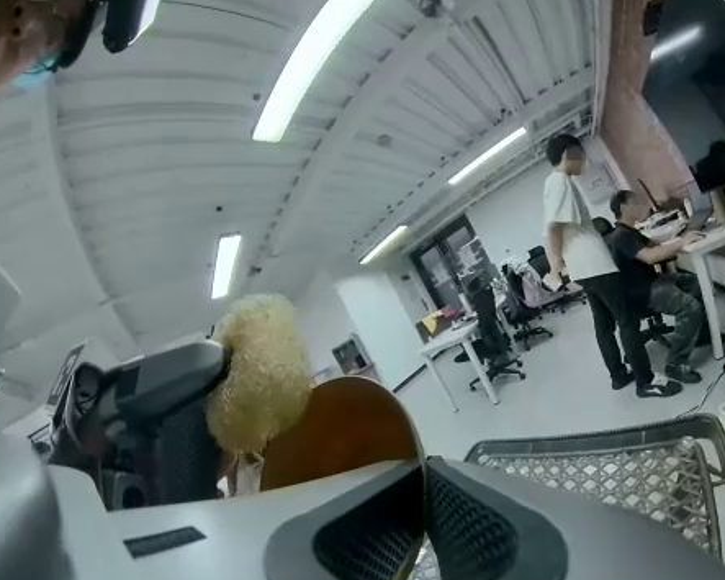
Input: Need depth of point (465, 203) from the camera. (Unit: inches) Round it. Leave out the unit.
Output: 167
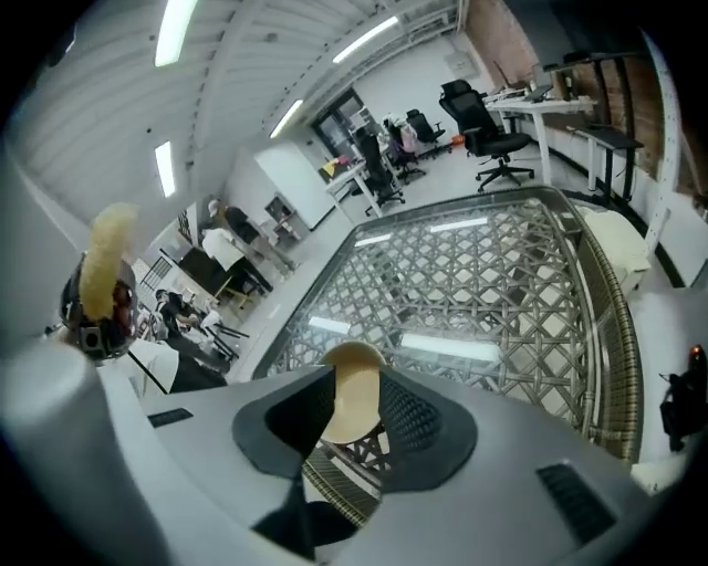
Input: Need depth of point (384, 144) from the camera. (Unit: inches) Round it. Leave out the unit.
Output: 90
